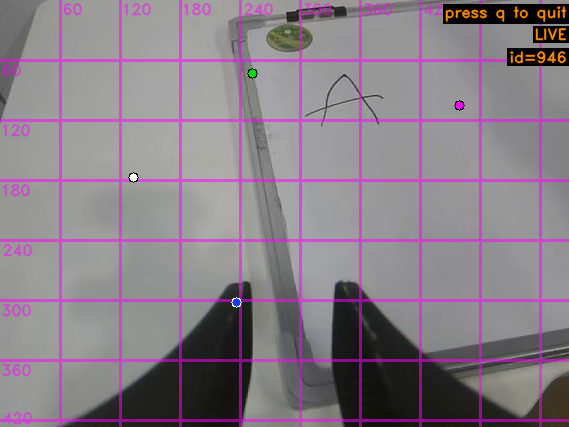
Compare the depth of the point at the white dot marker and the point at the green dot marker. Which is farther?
the point at the green dot marker

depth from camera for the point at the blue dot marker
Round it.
about 10 cm

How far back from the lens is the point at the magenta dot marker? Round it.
about 48 cm

